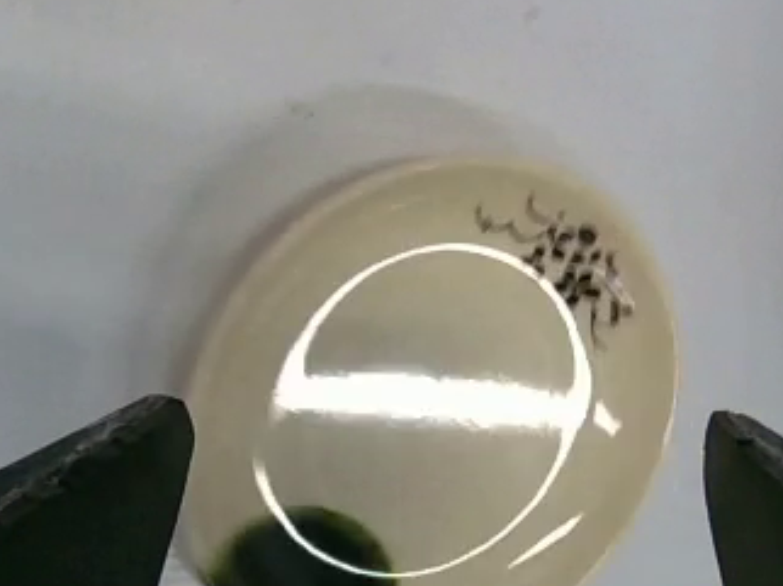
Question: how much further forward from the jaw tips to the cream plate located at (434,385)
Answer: About 3.0 inches.

